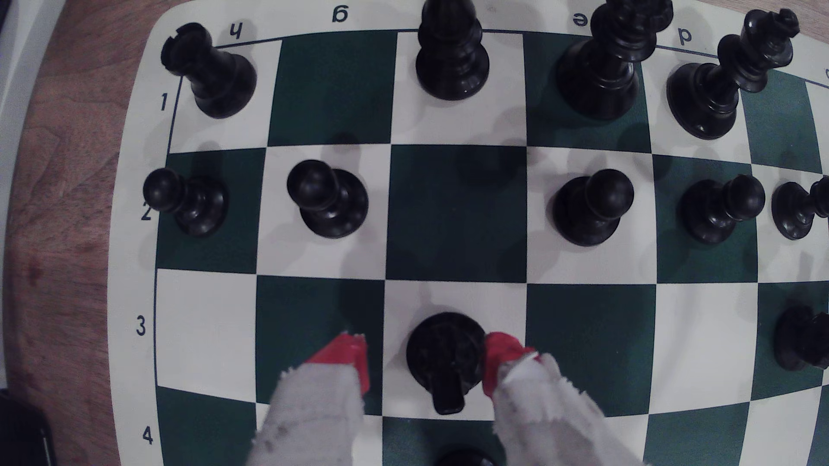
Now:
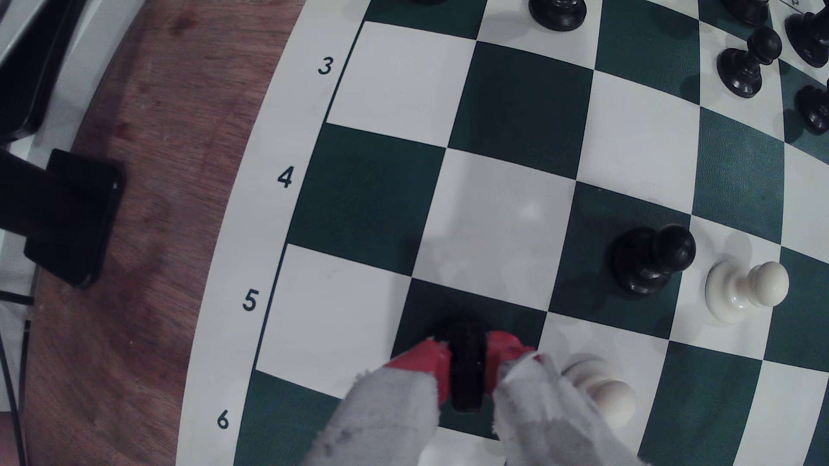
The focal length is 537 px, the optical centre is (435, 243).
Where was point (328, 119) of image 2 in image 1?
[158, 382]
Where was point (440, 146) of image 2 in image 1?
[250, 401]
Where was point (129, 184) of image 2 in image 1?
[52, 429]
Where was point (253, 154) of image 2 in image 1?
[119, 413]
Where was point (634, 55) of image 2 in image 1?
[433, 241]
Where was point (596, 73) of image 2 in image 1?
[387, 283]
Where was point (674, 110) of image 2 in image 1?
[490, 302]
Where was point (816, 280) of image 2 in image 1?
[705, 430]
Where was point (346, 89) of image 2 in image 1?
[162, 350]
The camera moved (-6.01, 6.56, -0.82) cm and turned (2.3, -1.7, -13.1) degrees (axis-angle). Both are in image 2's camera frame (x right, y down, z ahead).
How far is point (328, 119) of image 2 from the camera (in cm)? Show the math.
Same point in image 1: (158, 382)
Lens distortion: too large to triangulate
Estimated depth ~ 15.1 cm
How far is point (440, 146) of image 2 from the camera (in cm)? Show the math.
Same point in image 1: (250, 401)
Lens distortion: too large to triangulate
Estimated depth ~ 14.8 cm
